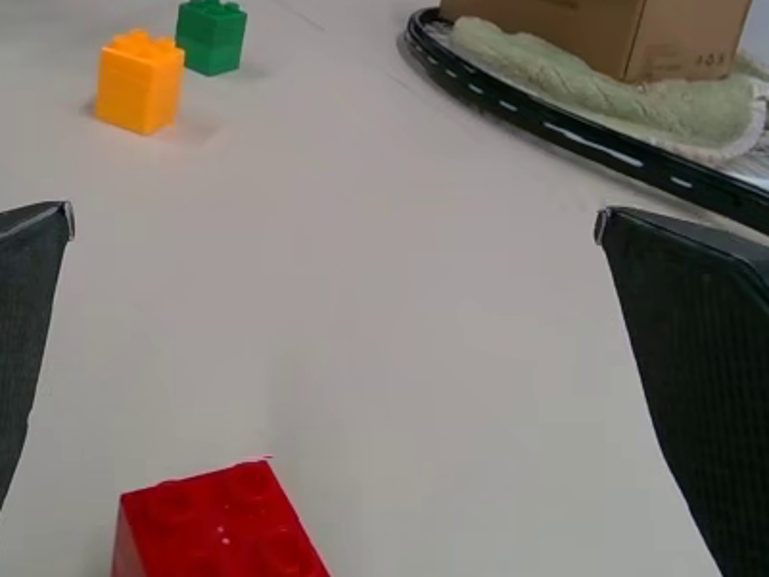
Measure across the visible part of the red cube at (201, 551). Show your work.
True size ≈ 3.8 cm
Opposite edges: (114, 551), (317, 551)
Size in pixels = 317 − 114 = 203 px
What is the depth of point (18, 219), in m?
0.089
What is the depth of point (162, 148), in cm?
35.3
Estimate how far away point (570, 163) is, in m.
0.428
